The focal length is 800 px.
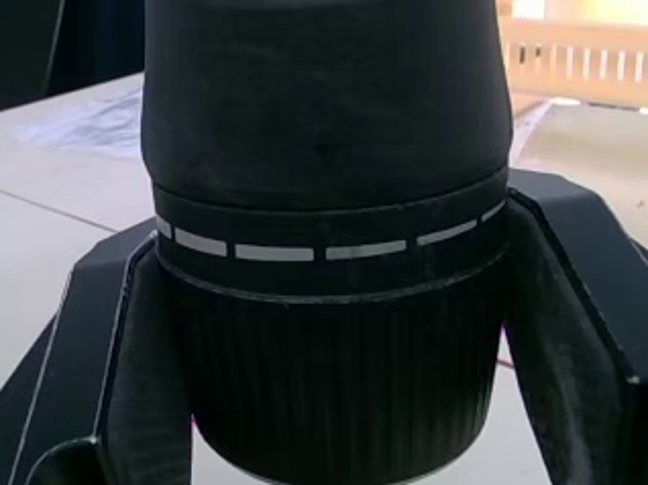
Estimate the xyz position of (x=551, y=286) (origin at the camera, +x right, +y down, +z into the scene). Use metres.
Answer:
(0.020, 0.004, 0.074)

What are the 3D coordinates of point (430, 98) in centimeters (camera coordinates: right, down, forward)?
(0.9, -1.3, 7.0)

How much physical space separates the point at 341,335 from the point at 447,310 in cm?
1.1

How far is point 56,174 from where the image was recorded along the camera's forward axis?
0.511m

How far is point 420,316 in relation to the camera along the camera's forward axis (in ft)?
0.253

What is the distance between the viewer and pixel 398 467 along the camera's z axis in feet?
0.285

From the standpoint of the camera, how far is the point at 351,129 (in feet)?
0.224

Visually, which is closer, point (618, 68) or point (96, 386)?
point (96, 386)

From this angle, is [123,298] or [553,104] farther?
[553,104]

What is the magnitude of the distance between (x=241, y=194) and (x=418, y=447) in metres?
0.035

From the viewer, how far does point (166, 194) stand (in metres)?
0.076

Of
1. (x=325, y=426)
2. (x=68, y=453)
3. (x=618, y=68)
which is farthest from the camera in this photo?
(x=618, y=68)

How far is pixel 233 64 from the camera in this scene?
0.224 feet

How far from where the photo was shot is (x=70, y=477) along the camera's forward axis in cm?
6.1

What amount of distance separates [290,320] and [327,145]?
17mm

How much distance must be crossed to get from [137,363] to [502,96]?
0.042 meters

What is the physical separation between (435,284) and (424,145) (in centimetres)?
1.4

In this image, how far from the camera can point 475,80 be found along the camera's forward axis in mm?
73

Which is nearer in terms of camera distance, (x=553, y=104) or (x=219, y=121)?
(x=219, y=121)

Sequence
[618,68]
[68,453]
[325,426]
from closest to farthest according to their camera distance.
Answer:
[68,453]
[325,426]
[618,68]

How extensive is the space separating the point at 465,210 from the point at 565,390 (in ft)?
0.058

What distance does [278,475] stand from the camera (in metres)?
0.086

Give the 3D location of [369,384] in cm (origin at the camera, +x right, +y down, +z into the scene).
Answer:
(0.4, 1.4, 7.9)
